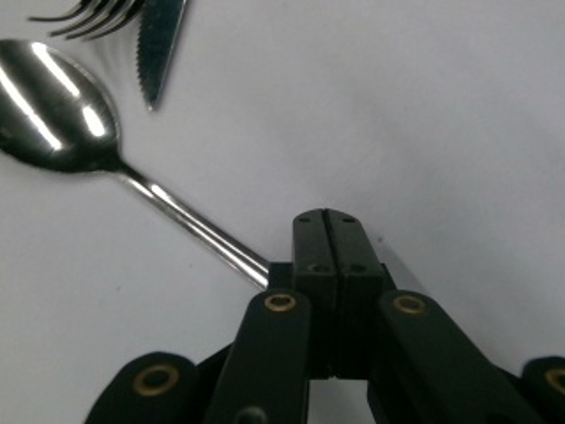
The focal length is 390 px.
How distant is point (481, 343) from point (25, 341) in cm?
12.8

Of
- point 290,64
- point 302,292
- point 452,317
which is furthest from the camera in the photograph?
point 290,64

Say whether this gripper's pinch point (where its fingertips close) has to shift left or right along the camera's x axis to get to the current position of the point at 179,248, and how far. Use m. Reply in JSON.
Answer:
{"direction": "left", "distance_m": 0.040}

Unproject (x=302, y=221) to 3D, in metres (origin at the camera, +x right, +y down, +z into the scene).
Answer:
(0.005, 0.002, 0.099)

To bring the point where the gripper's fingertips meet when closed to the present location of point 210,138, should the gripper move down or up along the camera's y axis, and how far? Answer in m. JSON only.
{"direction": "up", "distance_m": 0.030}

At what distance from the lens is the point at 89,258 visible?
0.12 metres

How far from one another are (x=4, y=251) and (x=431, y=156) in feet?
0.44

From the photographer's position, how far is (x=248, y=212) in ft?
0.38

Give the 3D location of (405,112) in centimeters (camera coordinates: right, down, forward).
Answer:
(3.9, -3.2, 12.2)

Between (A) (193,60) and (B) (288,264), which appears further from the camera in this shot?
(A) (193,60)

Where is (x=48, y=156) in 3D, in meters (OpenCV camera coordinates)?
(-0.077, -0.018, 0.125)

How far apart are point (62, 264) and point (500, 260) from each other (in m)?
0.13

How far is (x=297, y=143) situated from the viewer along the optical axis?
0.12 metres

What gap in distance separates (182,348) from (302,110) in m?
0.08

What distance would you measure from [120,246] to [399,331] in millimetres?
87

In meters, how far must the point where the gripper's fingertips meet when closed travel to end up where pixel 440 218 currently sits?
0.04

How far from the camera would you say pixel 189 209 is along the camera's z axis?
118 mm

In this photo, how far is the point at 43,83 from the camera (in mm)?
133

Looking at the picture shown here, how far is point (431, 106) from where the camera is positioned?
0.12 m

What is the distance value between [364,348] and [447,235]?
53mm

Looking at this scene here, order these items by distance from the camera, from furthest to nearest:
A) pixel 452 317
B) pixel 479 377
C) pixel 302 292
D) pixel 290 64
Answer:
pixel 290 64 → pixel 452 317 → pixel 302 292 → pixel 479 377

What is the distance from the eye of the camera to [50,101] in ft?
0.43

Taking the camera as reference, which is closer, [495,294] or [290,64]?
[495,294]

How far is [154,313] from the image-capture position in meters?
0.11

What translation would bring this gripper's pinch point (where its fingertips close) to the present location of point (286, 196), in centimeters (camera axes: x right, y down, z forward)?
(-0.8, -1.1, 0.5)

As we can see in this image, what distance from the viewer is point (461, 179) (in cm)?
11.5
